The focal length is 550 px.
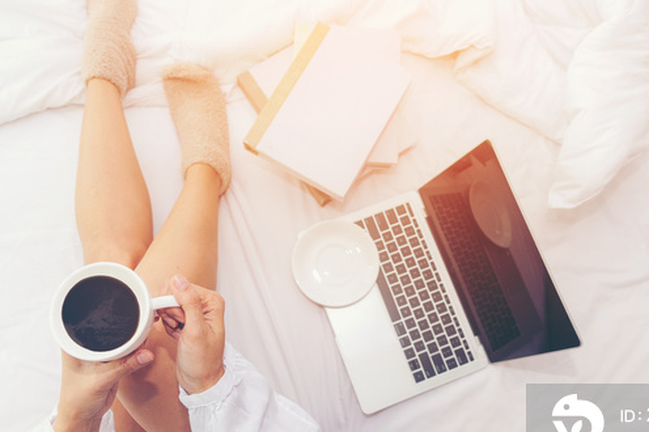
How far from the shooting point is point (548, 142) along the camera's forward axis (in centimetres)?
96

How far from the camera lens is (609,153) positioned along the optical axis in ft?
2.74

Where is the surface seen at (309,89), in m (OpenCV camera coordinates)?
(-0.03, -0.21, 0.94)

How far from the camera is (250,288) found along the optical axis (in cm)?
92

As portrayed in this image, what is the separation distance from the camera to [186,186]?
0.92 m

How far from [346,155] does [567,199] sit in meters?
0.36

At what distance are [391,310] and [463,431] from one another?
22 centimetres

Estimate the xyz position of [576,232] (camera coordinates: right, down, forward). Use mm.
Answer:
(413, 27, 909)

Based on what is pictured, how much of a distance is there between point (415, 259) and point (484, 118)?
284 mm

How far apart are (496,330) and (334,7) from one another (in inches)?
24.6

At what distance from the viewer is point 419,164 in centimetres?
98

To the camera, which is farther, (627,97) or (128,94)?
(128,94)

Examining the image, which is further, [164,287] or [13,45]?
[13,45]

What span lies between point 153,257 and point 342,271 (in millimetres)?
308

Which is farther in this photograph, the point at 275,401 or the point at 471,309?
the point at 471,309

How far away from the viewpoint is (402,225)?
952 millimetres

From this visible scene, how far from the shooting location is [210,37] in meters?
1.01

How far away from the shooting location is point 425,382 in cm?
89

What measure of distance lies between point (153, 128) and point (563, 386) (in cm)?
83

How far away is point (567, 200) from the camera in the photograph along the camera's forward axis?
2.84 ft

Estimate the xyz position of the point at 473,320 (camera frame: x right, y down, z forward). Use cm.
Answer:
(24, 17, 90)
